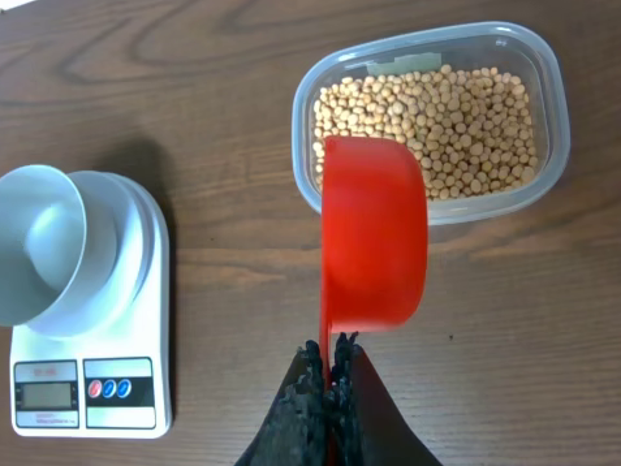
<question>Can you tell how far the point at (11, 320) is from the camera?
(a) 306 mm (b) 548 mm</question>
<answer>(a) 306 mm</answer>
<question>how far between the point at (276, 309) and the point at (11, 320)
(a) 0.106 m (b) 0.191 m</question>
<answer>(b) 0.191 m</answer>
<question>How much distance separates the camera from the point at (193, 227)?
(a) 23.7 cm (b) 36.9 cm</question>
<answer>(b) 36.9 cm</answer>
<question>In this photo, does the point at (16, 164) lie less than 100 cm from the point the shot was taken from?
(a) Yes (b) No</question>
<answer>(a) Yes</answer>
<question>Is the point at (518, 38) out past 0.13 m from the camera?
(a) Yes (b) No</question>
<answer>(a) Yes</answer>
